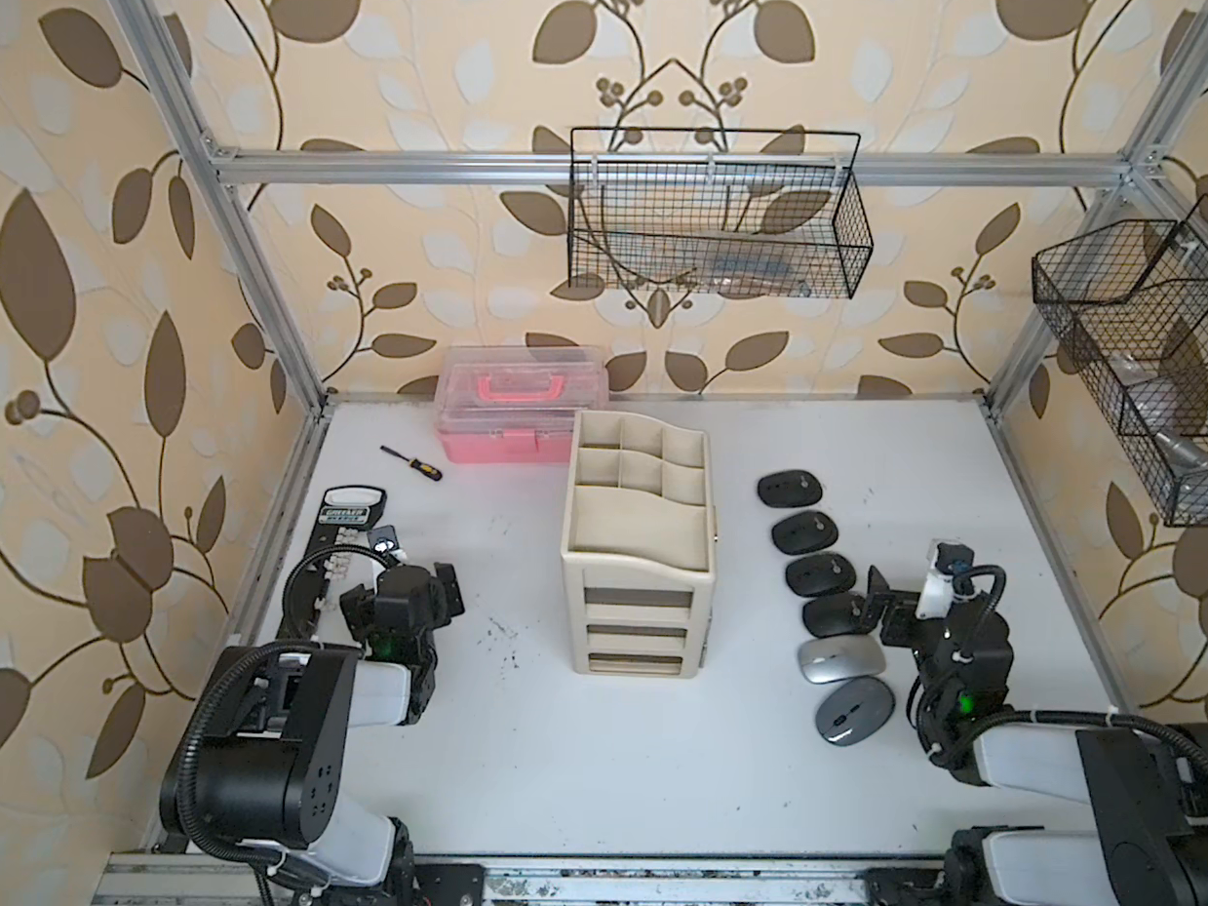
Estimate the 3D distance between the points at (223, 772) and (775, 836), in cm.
59.3
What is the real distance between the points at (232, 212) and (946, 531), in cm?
111.7
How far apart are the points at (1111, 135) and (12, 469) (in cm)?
129.2
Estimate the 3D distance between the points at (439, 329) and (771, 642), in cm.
70.2
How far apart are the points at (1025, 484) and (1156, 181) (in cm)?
47.5
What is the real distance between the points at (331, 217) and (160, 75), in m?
0.243
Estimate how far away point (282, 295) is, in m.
1.117
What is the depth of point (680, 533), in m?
0.788
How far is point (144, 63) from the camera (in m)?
0.830
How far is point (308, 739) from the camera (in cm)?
46.7
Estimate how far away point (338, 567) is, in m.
1.007
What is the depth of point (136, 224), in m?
0.833
